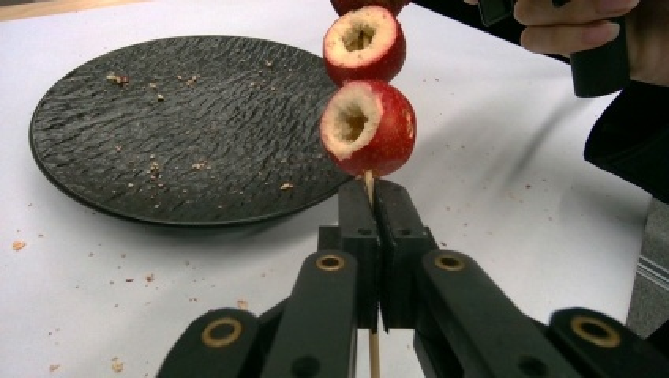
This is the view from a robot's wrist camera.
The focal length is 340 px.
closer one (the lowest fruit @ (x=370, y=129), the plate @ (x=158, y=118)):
lowest fruit
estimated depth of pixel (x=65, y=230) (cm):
17.1
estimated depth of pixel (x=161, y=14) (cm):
35.5
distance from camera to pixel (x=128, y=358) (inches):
5.4
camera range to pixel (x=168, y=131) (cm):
21.8
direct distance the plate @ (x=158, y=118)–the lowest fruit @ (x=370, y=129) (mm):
181
